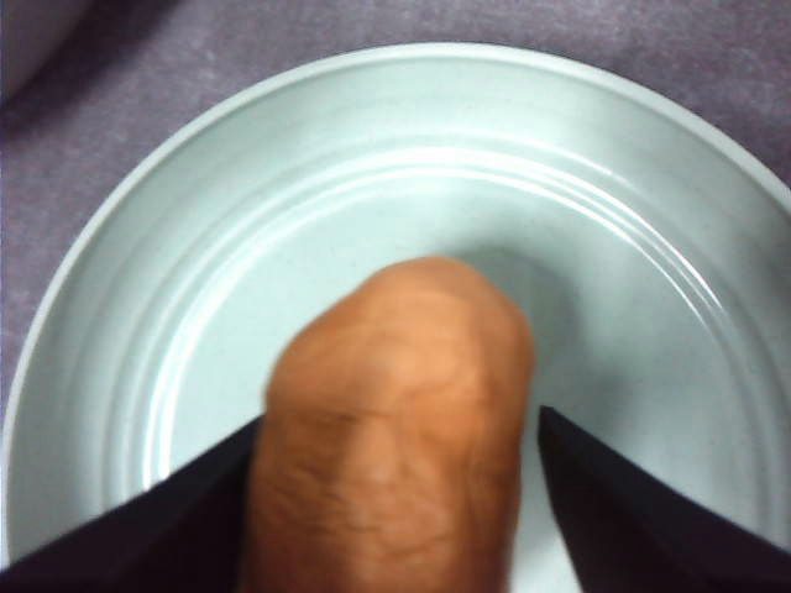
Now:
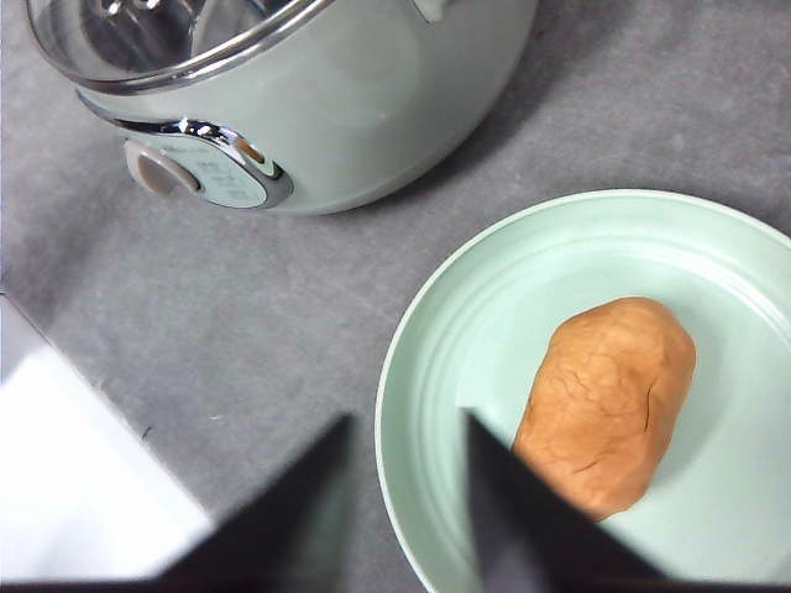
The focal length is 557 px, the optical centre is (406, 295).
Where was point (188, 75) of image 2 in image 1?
out of view
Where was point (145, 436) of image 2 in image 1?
out of view
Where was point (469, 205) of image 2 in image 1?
[139, 122]
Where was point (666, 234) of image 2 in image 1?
[462, 124]
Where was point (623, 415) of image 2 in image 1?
[426, 547]
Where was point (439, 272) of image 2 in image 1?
[70, 265]
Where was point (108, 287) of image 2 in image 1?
out of view
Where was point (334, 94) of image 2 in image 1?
out of view
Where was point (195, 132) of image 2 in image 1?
out of view
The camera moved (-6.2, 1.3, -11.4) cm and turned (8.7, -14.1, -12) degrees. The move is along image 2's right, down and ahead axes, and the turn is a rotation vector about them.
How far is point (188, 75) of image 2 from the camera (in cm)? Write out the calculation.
In image 1: out of view, so can't triangulate
Estimated depth ≈ 21.7 cm
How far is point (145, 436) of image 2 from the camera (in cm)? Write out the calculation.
In image 1: out of view, so can't triangulate
Estimated depth ≈ 34.4 cm
